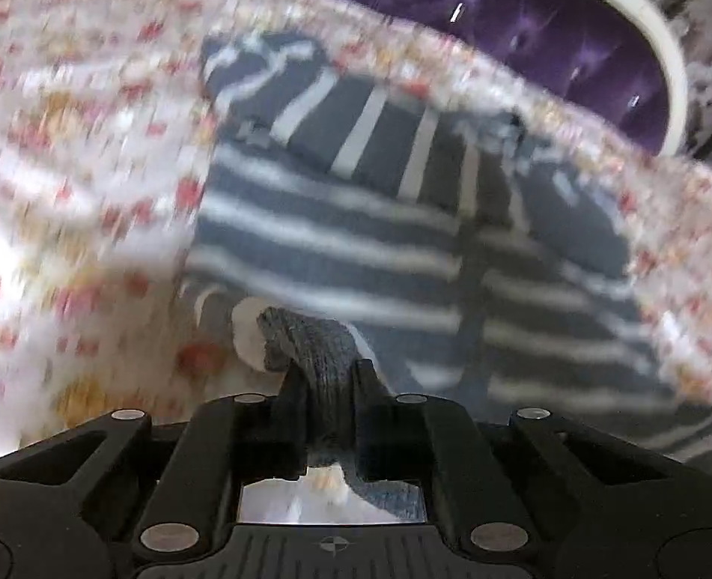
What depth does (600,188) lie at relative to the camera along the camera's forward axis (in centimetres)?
50.7

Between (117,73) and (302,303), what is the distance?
0.23 metres

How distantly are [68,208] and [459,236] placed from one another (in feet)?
0.76

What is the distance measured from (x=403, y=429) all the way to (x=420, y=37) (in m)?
0.63

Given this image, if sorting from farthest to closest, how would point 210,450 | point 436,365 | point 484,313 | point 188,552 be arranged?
point 484,313
point 436,365
point 210,450
point 188,552

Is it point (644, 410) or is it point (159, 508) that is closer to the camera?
point (159, 508)

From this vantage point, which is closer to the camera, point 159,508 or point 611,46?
point 159,508

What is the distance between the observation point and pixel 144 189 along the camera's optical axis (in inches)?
11.40

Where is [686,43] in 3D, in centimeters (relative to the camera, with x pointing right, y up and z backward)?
(49.5, 34.9, -66.2)

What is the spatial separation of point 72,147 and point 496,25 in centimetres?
55.3

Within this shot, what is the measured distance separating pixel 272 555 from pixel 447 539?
0.072 ft

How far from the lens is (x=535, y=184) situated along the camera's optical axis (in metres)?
0.43

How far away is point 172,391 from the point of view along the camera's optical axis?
23.8 centimetres

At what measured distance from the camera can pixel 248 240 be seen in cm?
28.8

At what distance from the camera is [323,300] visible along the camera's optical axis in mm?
283

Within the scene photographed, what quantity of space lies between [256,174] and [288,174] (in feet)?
0.07

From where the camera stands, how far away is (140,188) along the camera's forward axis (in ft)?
0.95

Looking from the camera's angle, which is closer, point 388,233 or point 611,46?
point 388,233

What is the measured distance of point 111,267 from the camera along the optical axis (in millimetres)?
255

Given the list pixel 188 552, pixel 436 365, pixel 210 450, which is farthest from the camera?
pixel 436 365

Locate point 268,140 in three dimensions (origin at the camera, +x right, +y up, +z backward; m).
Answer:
(-0.054, 0.093, -0.338)

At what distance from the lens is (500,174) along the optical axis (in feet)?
1.29

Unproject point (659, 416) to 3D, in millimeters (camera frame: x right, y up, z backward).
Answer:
(182, -78, -295)
